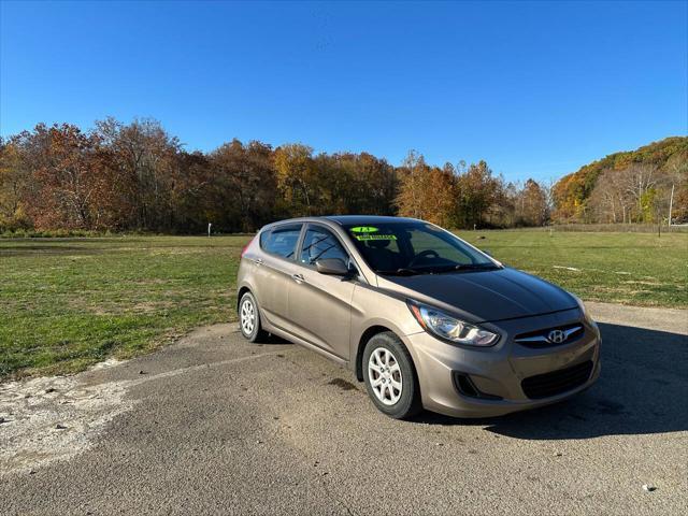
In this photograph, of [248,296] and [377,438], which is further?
[248,296]

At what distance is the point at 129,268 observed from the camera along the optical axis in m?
15.2

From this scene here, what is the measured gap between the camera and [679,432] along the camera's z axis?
349 cm

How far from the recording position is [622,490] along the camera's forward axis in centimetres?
276

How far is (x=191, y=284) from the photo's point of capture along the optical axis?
11742 millimetres

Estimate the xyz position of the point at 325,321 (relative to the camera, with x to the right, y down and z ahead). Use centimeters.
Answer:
(-18, 61, 448)

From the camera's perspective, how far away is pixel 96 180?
151ft

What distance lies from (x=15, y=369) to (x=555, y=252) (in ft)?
78.6

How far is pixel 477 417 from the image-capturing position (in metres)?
3.39

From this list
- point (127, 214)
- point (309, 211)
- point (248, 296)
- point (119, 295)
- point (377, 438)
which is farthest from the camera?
point (309, 211)

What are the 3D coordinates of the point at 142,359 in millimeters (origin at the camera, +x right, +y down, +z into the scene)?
(-2354, 1186, 5500)

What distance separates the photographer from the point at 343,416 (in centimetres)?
384

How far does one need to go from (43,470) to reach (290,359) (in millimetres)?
2684

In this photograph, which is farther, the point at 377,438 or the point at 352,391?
the point at 352,391

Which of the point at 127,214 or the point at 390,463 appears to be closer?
the point at 390,463

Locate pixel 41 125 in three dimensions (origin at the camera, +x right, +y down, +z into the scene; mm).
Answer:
(-32670, -14333, 50844)

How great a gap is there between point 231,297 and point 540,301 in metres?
7.29

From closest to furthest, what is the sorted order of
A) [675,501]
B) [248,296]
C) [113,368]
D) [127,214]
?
1. [675,501]
2. [113,368]
3. [248,296]
4. [127,214]

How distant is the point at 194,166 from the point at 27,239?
77.5ft

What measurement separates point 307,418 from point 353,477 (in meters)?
0.95

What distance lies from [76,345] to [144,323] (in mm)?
1378

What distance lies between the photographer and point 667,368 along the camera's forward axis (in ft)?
16.3

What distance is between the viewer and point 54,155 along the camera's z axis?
46.2 metres
